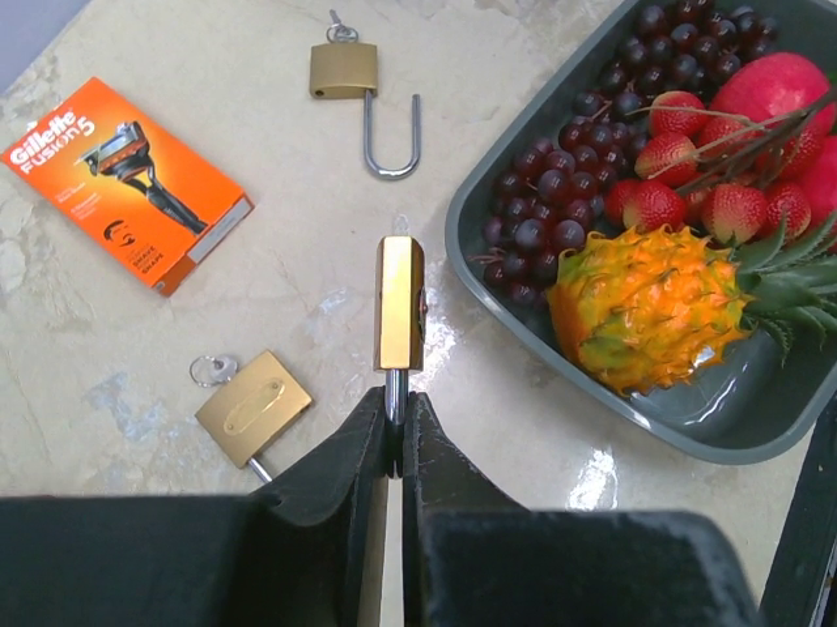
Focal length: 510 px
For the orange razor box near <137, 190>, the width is 0.098m.
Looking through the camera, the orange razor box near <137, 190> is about 0.385m away.
